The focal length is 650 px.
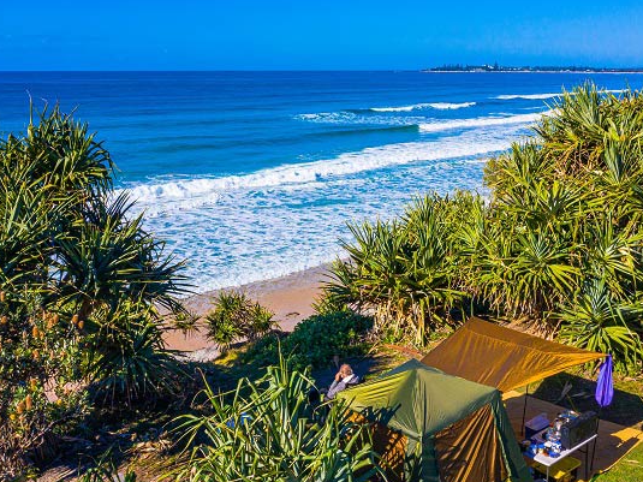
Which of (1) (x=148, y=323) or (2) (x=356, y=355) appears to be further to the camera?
(2) (x=356, y=355)

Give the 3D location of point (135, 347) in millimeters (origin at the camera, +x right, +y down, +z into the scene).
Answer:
(-2569, 1479, 9127)

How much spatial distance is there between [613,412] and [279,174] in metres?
27.7

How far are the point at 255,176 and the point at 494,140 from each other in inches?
821

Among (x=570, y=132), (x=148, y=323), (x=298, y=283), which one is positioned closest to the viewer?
(x=148, y=323)

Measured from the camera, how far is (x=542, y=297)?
11465 millimetres

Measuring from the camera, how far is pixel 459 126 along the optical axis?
188 feet

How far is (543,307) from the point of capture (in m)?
11.8

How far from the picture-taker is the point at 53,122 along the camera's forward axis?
381 inches

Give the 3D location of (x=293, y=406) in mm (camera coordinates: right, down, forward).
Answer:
(-248, 1503, 5915)

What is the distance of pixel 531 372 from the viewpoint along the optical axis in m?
7.85

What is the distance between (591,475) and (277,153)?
3608cm

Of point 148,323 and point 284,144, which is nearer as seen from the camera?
point 148,323

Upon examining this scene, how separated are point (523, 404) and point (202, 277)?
12646 millimetres

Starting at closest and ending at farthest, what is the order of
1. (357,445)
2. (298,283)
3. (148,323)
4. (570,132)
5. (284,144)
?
1. (357,445)
2. (148,323)
3. (570,132)
4. (298,283)
5. (284,144)

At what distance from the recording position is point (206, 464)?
5.30 meters

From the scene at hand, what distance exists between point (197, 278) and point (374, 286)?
356 inches

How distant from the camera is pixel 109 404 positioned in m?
9.81

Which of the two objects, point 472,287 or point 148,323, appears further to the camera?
point 472,287

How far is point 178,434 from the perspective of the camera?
9.25 meters

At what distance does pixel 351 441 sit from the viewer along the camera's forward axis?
5.24 metres

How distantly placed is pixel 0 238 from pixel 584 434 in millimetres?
7510

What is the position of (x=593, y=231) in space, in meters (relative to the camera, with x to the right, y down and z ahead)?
(4.66, -0.17, 11.02)
